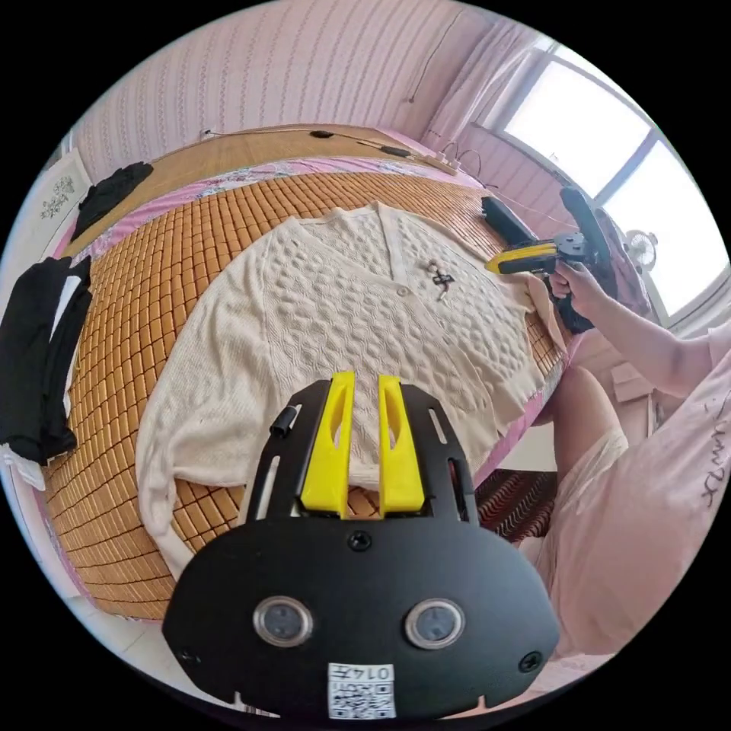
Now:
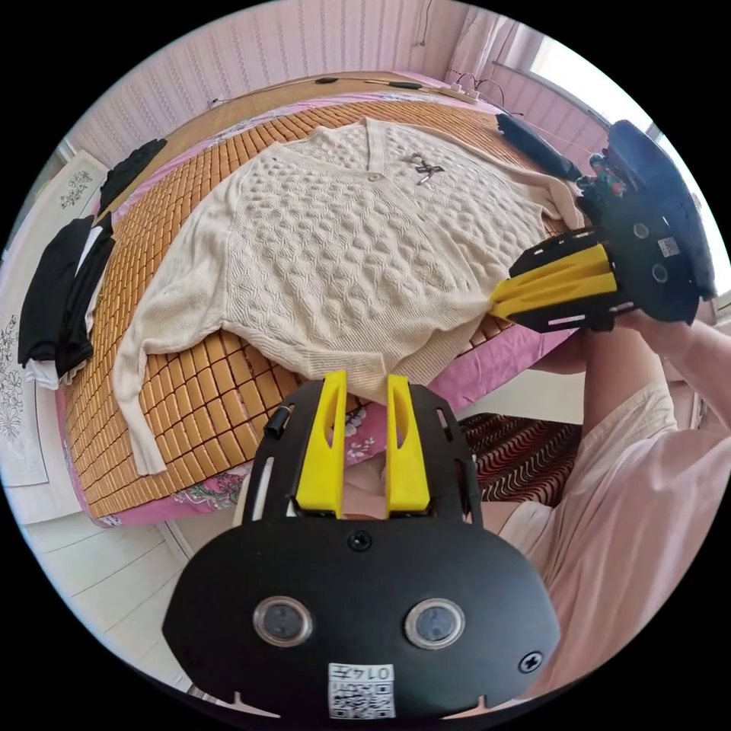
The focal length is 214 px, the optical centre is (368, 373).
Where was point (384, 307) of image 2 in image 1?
hidden
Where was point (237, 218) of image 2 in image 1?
[270, 324]
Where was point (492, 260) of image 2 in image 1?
[499, 379]
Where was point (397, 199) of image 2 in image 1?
[426, 321]
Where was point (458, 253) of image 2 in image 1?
[476, 375]
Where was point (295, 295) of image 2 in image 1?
[363, 431]
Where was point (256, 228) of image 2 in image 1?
[298, 344]
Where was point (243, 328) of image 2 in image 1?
hidden
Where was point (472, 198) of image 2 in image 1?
[477, 312]
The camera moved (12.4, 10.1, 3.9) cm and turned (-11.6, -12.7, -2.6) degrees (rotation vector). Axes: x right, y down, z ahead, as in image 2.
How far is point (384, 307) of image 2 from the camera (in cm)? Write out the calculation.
Same point in image 1: hidden, so can't triangulate
Depth by eye ≈ 21.2 cm
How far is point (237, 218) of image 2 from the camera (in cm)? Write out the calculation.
Same point in image 1: (270, 324)
Lens distortion: too large to triangulate
Depth by eye ≈ 23.0 cm
